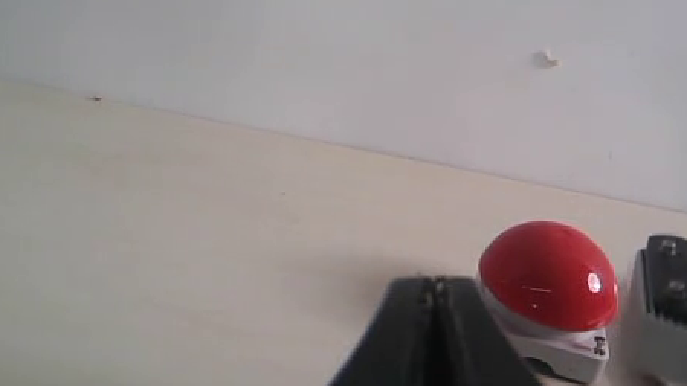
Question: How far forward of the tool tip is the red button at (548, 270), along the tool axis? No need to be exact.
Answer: Roughly 29 cm.

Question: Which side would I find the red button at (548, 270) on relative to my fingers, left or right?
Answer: Right, no doubt.

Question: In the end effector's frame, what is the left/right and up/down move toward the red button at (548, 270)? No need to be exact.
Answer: It's 7 cm to the right and 16 cm down in the gripper's frame.

